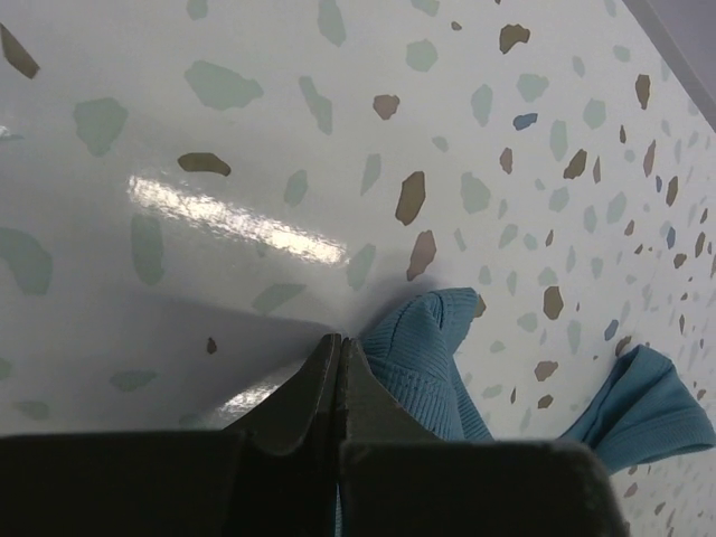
how about the surface at [601, 93], is it farther than 17 cm from the camera
=> yes
how about the surface at [426, 392], is it farther than 31 cm from the camera
=> no
how about the surface at [512, 267], is it farther than 39 cm from the camera
=> no
how about the surface at [441, 214], is it farther than 7 cm from the camera
=> yes
how about the surface at [458, 149], is it farther than 8.1 cm from the camera
=> yes
how about the surface at [671, 124], is it farther than 15 cm from the camera
=> yes
Find the distance between the surface at [441, 214] and the surface at [512, 267]. Tell me briefly.
=> Around 5.4 cm.
